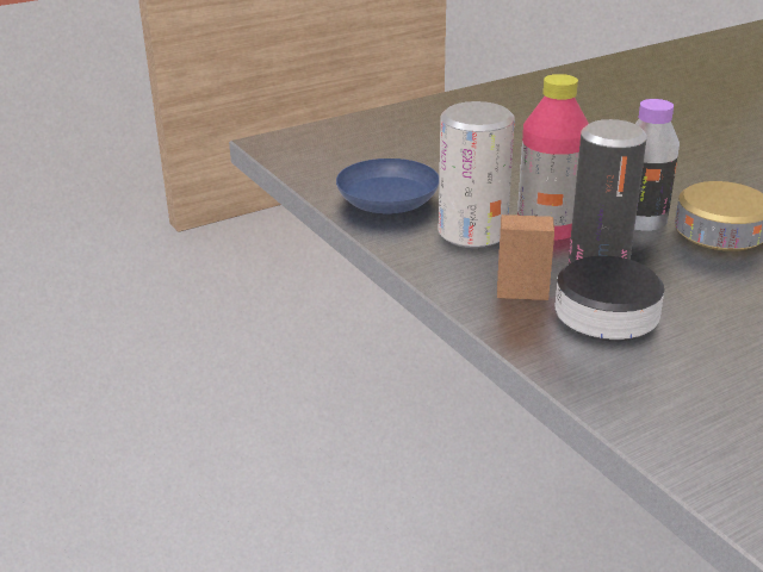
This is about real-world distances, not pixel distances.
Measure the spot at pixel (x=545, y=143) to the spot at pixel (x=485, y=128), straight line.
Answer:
6.4 cm.
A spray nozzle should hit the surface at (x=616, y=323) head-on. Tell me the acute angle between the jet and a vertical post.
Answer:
90°.
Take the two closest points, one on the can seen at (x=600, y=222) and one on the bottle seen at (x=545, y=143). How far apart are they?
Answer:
3.7 cm.
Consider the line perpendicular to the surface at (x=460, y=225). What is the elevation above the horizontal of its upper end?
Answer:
0°.
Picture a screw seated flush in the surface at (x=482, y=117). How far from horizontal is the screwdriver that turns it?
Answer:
90°.
